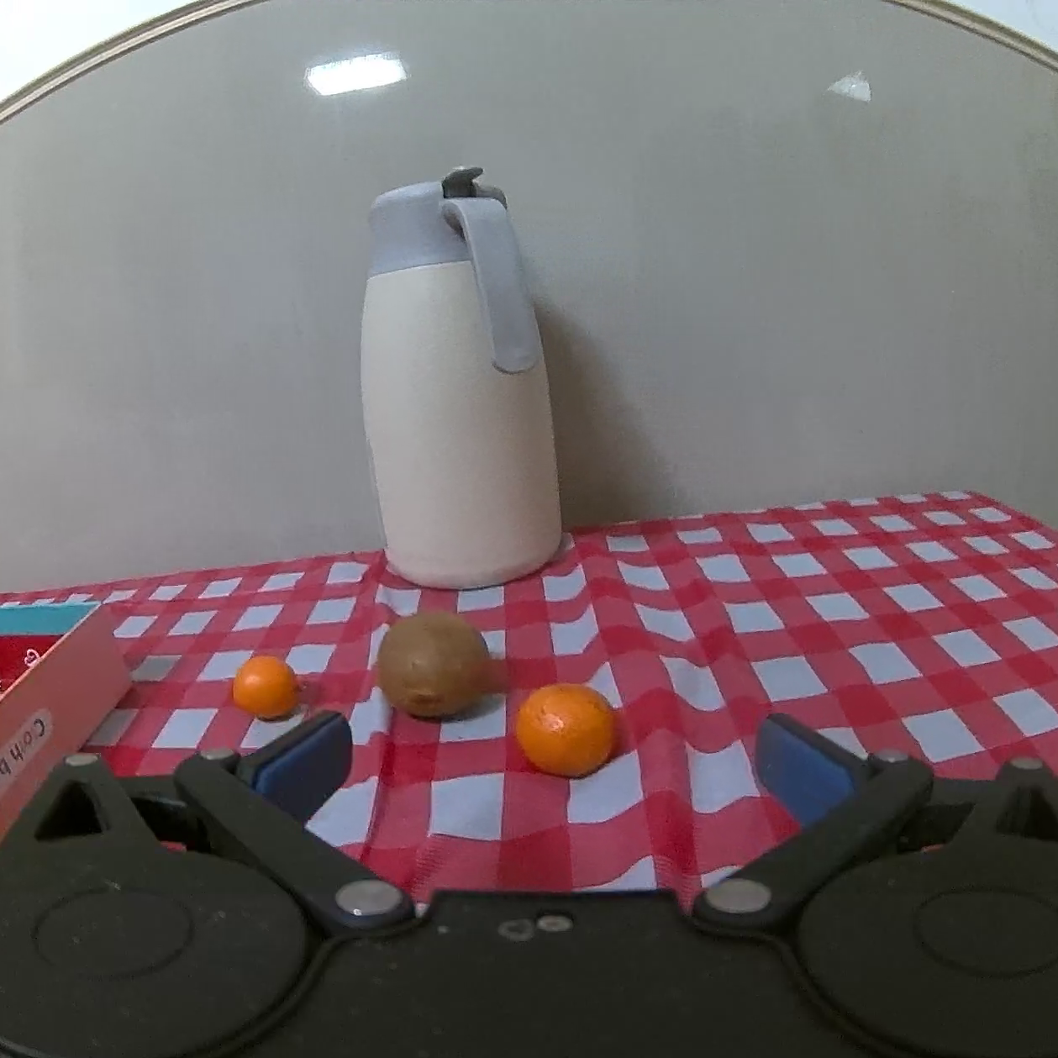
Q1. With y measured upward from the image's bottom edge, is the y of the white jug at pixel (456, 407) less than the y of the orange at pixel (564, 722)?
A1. no

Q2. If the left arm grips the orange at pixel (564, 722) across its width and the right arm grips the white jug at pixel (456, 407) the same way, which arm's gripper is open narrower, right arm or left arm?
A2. left arm

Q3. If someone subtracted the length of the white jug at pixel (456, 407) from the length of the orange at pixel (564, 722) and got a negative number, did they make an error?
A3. no

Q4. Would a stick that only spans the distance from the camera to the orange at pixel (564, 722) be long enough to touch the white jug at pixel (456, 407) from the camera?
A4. no

